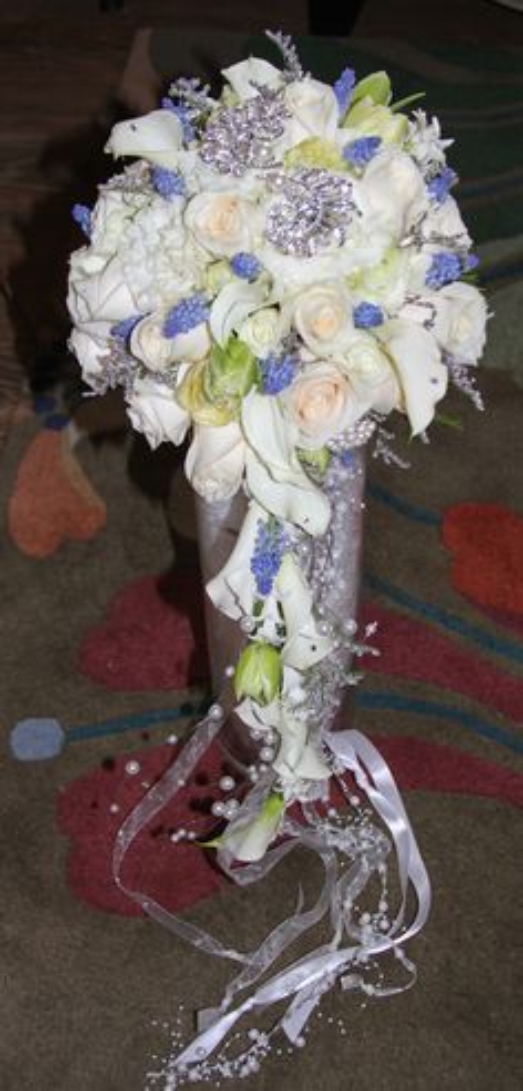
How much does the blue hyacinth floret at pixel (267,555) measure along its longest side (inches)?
1.9 inches.
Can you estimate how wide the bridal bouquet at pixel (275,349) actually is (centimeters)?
25.3 centimeters.
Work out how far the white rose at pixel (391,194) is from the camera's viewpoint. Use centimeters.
130.5 centimeters.
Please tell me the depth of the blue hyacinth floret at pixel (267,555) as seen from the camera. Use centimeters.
138.7 centimeters.
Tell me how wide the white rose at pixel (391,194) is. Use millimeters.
54 millimeters.
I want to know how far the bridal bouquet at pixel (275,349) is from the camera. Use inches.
51.8 inches.
